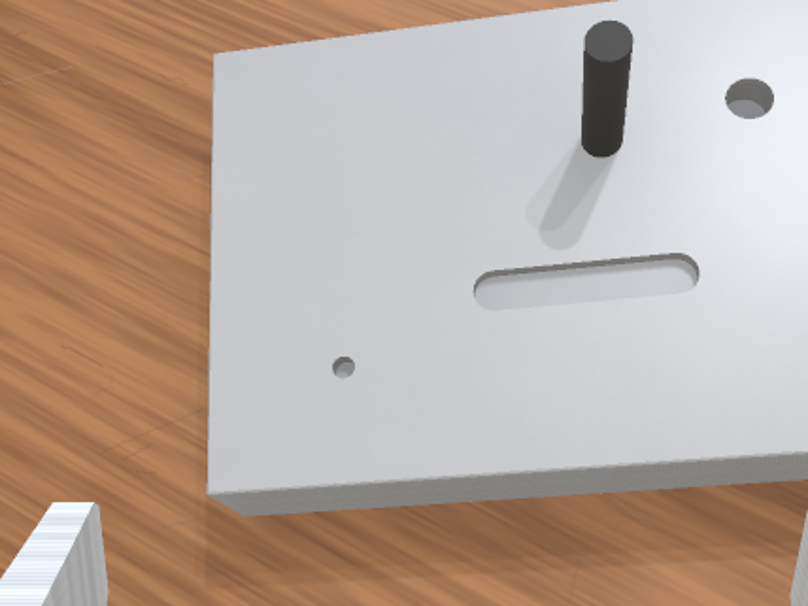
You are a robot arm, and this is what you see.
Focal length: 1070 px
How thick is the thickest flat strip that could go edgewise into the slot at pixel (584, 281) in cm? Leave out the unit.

1

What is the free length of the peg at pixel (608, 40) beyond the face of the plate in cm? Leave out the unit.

4

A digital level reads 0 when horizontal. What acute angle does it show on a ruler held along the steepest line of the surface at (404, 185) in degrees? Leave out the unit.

0

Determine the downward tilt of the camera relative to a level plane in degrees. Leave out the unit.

68

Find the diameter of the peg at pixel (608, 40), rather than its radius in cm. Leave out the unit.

1

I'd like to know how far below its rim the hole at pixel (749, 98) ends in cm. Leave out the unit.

1

